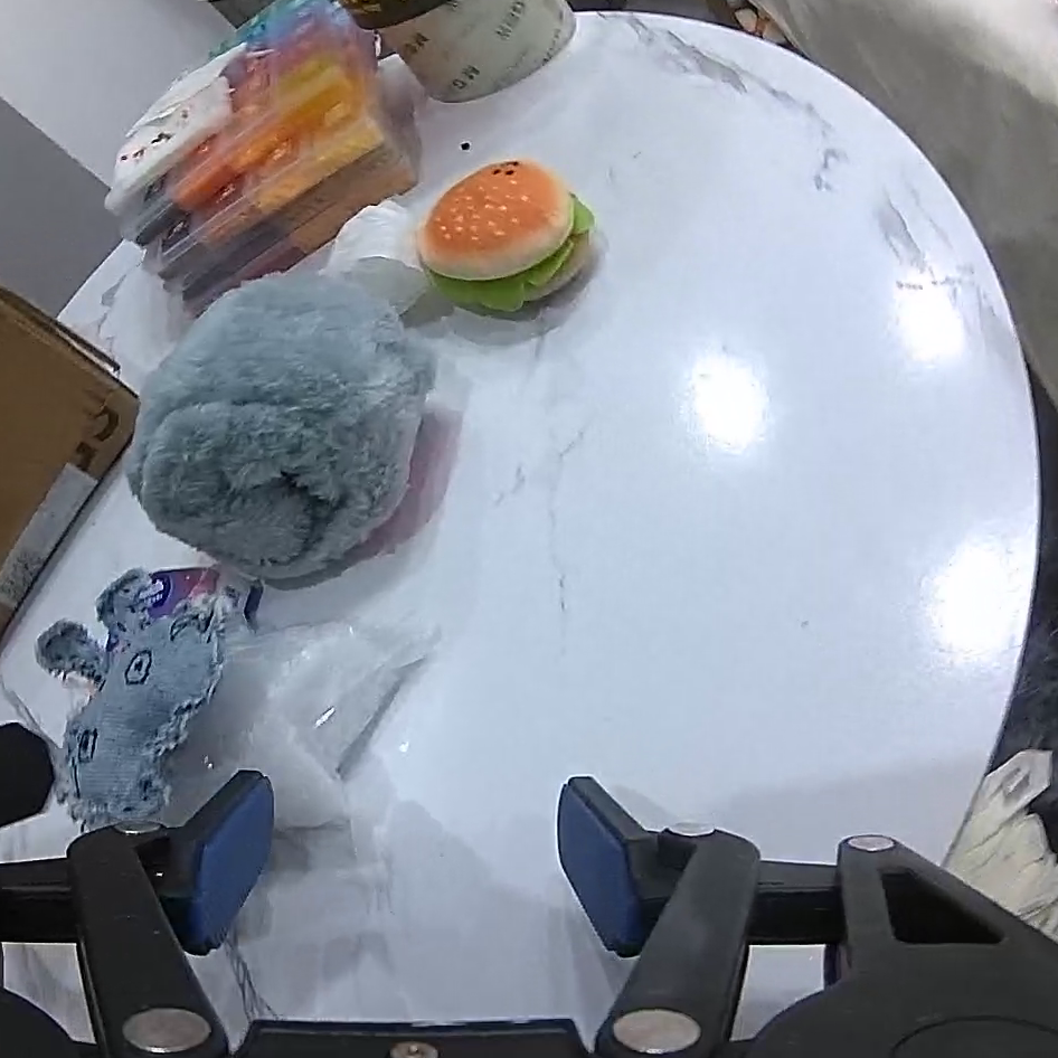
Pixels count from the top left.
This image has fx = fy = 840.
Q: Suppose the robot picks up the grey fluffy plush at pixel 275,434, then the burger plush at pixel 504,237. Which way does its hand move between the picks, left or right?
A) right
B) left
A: A) right
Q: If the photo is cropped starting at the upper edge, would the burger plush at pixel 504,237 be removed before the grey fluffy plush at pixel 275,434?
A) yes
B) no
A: A) yes
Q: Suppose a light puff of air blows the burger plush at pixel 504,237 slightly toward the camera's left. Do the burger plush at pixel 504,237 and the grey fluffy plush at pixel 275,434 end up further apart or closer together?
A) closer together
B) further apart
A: A) closer together
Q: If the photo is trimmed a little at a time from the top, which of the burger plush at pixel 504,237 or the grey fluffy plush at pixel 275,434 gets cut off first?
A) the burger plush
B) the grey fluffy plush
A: A) the burger plush
